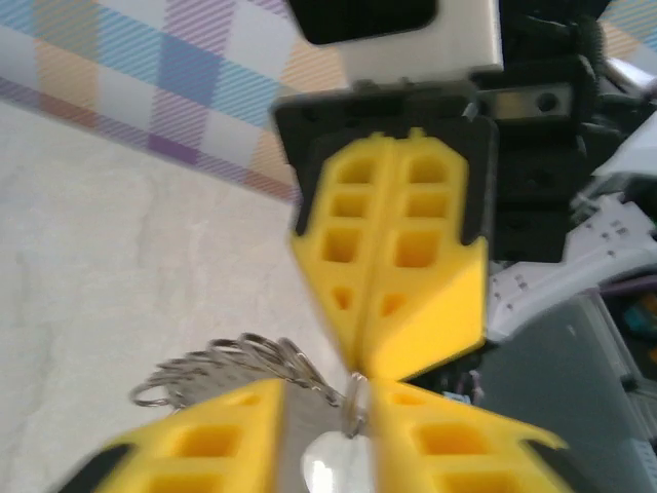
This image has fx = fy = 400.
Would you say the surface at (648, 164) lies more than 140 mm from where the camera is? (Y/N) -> Y.
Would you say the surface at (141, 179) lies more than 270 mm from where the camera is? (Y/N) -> Y.
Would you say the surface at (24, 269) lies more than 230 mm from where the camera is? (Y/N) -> Y.
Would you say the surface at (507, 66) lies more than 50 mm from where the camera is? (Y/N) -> Y.
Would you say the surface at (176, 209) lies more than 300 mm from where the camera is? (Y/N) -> Y.
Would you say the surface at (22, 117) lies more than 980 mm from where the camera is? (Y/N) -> N.
